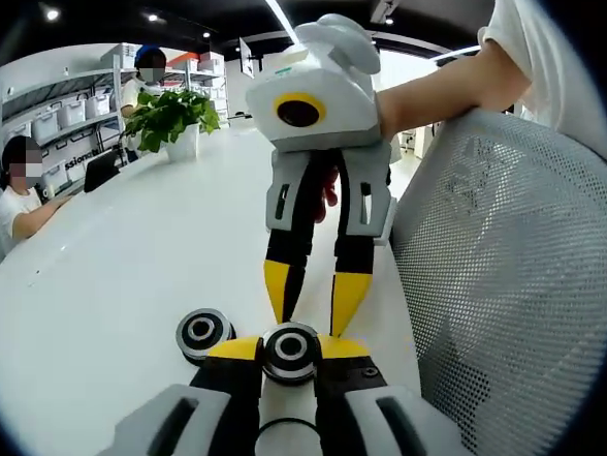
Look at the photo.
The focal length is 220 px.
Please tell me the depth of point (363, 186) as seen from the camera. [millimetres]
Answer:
131
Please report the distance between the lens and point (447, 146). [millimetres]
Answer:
200
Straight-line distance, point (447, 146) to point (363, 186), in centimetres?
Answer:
16.3
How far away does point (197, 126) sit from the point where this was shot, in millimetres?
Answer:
682
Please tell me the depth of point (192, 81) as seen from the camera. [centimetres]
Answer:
317.3
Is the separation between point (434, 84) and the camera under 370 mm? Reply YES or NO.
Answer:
YES
